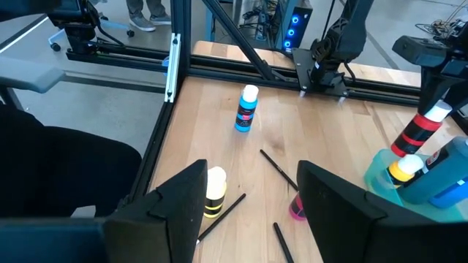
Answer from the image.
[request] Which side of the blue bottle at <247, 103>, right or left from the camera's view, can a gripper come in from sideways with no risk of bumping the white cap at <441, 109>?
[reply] Left
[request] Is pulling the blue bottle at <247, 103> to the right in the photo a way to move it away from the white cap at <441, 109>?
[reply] No
